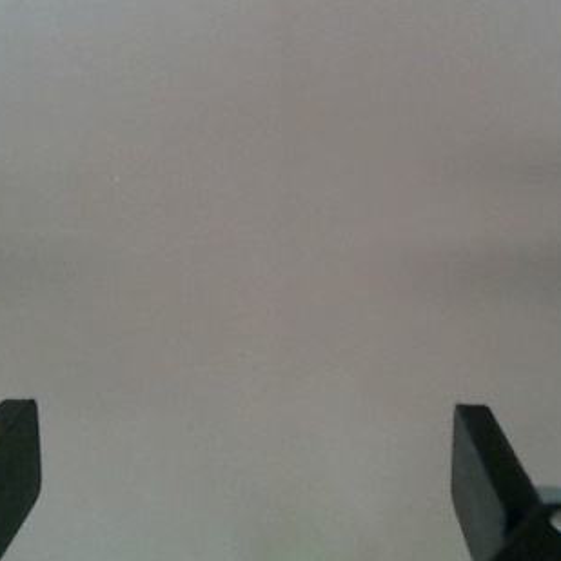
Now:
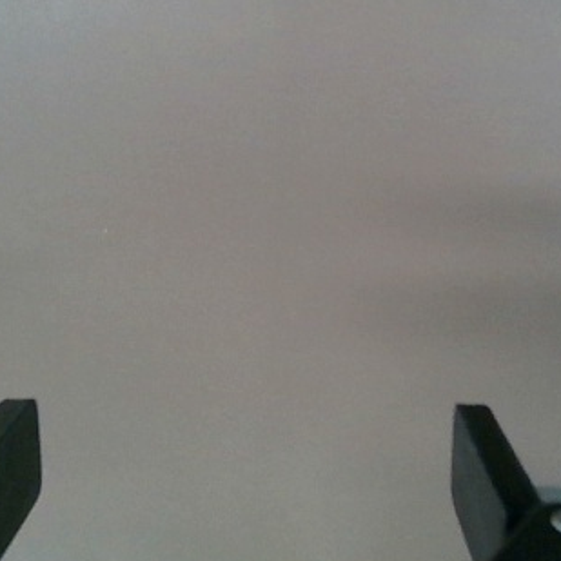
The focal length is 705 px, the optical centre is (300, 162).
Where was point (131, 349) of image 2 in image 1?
[151, 295]
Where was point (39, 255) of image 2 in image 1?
[54, 206]
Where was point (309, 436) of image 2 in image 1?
[331, 374]
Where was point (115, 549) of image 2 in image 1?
[150, 488]
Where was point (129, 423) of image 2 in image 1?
[155, 367]
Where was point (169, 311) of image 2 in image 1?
[185, 255]
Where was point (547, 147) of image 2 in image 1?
[558, 69]
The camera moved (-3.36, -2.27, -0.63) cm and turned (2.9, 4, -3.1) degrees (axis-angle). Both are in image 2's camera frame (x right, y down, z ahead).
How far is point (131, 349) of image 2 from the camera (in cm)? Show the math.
Same point in image 1: (151, 295)
Lens distortion: small
Corrected for the turn = (151, 295) rotated by (-2.9, -4, 3.1) degrees = (89, 325)
Shift in x = 89 − 131 = -42 px
Pixels from centre = 89 − 300 = -211 px
Depth = (focal length × move right − pixels from centre × move ahead) ÷ shift = (705 × (-3.36) − (-211) × (-0.63)) ÷ (-42) = (-2368.8 − 132.93) ÷ (-42) = -2501.73 ÷ (-42) = 59.6 cm
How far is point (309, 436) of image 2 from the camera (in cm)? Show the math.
Same point in image 1: (331, 374)
Lens distortion: small
Corrected for the turn = (331, 374) rotated by (-2.9, -4, 3.1) degrees = (269, 414)
Shift in x = 269 − 309 = -40 px
Pixels from centre = 269 − 300 = -31 px
Depth = (focal length × move right − pixels from centre × move ahead) ÷ shift = (705 × (-3.36) − (-31) × (-0.63)) ÷ (-40) = (-2368.8 − 19.53) ÷ (-40) = -2388.33 ÷ (-40) = 59.7 cm
